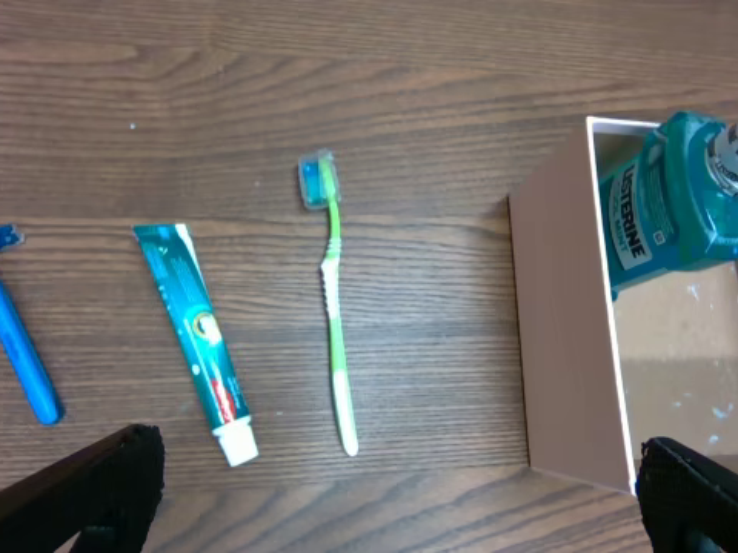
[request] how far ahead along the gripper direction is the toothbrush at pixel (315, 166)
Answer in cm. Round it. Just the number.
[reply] 24
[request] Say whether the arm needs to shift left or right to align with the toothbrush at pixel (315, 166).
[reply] left
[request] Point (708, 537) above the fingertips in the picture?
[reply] no
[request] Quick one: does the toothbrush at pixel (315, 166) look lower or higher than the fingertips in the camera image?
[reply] higher
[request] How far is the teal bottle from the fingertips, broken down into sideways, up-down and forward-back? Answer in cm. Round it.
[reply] right 14; up 2; forward 15
